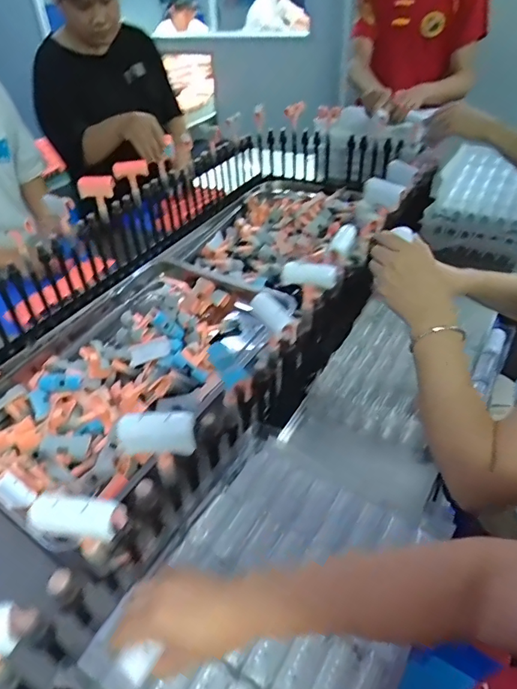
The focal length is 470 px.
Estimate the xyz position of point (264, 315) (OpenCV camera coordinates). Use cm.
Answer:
(0.7, -3.8, 62.0)

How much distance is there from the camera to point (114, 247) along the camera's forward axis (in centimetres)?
114.9

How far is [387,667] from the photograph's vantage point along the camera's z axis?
0.443 metres

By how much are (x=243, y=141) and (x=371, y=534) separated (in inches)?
47.86

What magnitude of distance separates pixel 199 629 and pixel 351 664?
0.167 metres

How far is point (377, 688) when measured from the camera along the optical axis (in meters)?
0.436

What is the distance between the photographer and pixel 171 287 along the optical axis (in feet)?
3.232

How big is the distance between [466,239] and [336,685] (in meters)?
0.984

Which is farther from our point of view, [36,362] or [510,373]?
[510,373]

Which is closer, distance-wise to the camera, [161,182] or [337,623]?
[337,623]

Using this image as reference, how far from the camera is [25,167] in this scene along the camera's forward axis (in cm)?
122.9

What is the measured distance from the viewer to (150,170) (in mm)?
1158

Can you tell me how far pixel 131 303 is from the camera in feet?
3.373

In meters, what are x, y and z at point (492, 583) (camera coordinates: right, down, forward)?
(0.178, 0.182, 0.367)

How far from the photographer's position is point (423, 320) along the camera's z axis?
553 millimetres

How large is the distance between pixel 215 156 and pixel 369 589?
1253mm

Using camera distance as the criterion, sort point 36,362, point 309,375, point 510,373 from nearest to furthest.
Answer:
point 309,375 < point 36,362 < point 510,373

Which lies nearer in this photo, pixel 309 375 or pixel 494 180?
pixel 309 375

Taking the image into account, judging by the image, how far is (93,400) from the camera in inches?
30.79

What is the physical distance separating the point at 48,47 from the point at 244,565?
4.708 feet

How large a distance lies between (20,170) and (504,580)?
1.325 metres

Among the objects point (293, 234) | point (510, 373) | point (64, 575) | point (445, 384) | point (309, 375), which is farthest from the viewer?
point (293, 234)

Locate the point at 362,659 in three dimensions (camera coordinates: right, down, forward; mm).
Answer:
(99, 300, 451)
